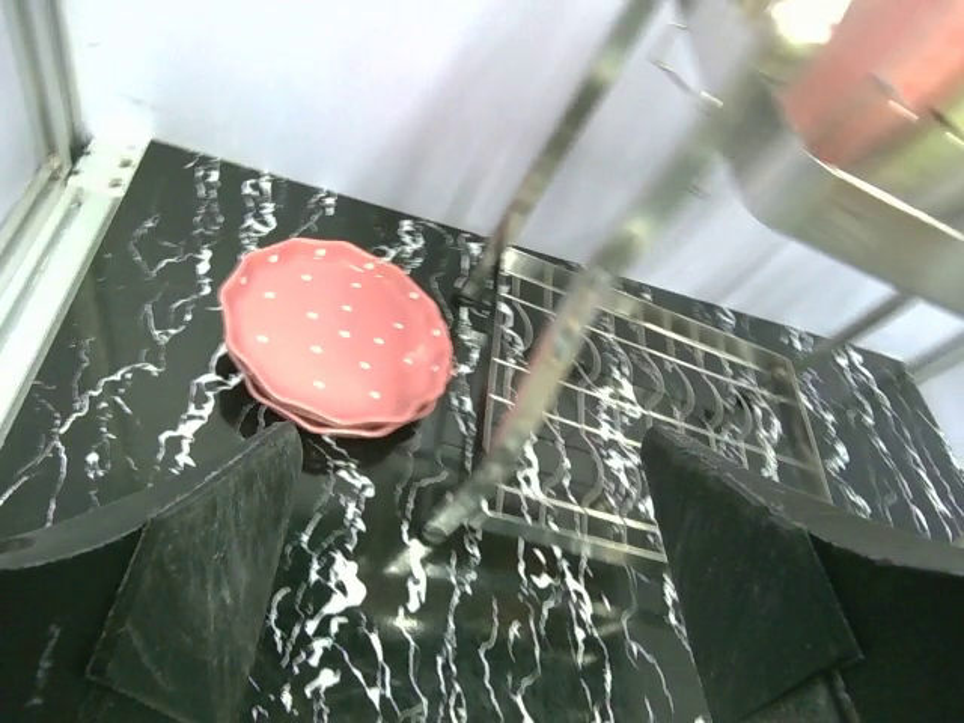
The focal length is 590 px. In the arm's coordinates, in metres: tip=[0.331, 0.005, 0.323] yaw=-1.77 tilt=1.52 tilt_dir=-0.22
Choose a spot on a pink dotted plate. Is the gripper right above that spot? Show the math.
Pink dotted plate: pixel (339, 338)
Where the gripper would land: (296, 665)
Gap right in the image ≈ -0.017 m, ignoring height (the point only appears right of the landing spot because of the viewpoint)
Gap up in the image ≈ 0.249 m
Image right, in the arm's axes = (cos(yaw), sin(yaw)) = (cos(-1.77), sin(-1.77)) = (-0.198, -0.980)
Image up, in the arm's axes = (-sin(yaw), cos(yaw)) = (0.980, -0.198)
Move = gap right · image right + gap up · image up = -0.017 · (-0.198, -0.980) + 0.249 · (0.980, -0.198) = (0.247, -0.033) m
Goal = tip + move = (0.331, 0.005) + (0.247, -0.033) = (0.578, -0.028) m
Distance to move = √(0.247² + (-0.033)²) = 0.249 m
Lined up (within 0.02 m)? 0.249 ≥ 0.02, so no
